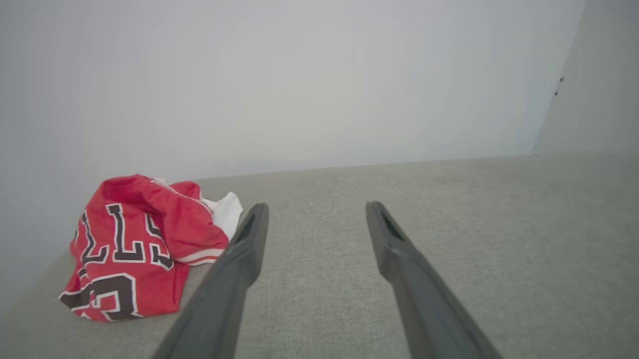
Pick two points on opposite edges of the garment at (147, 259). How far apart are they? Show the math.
Actual size: about 12.9 cm
Opposite edges: (133, 318), (167, 184)
Size in pixels = sqrt((167 - 133)^2 + (318 - 184)^2) = 138 px
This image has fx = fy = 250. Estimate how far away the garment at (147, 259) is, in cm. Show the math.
Distance from the camera = focal length * actual size / size in pixels = 250 * 12.9 / 138 = 23.4 cm
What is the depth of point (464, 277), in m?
0.233
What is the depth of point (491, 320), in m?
0.199
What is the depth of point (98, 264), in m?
0.223
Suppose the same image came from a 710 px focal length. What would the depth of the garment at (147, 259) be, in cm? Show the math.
Distance from the camera = focal length * actual size / size in pixels = 710 * 12.9 / 138 = 66.4 cm
